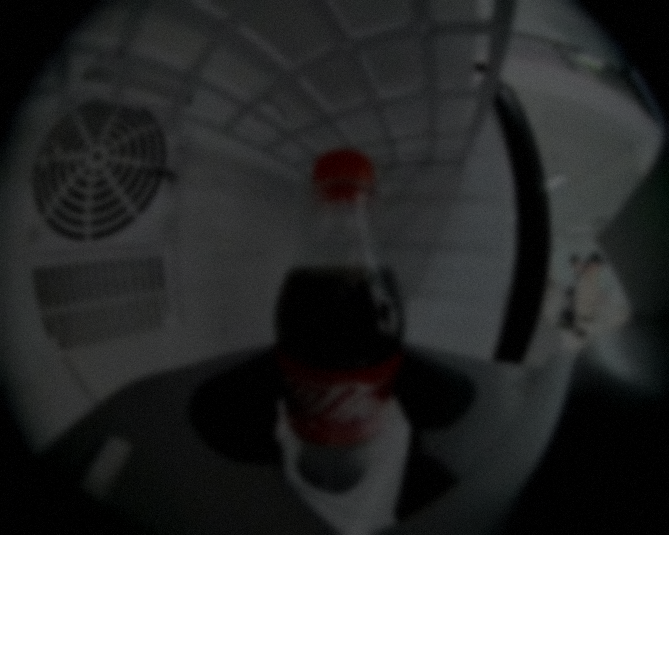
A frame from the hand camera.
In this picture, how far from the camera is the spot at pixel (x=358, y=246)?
about 5.9 cm
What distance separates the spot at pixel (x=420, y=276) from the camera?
about 12.2 cm
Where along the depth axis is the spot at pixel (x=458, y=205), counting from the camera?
about 10.1 cm
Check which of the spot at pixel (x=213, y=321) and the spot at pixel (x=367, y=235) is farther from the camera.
the spot at pixel (x=213, y=321)
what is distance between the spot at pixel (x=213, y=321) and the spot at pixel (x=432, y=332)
about 18.0 cm
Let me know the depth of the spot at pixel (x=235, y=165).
about 10.1 cm
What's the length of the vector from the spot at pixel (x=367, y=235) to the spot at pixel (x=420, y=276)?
about 8.6 cm
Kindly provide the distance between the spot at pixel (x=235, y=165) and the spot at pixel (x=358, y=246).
about 12.2 cm
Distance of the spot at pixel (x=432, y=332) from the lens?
about 12.0 cm
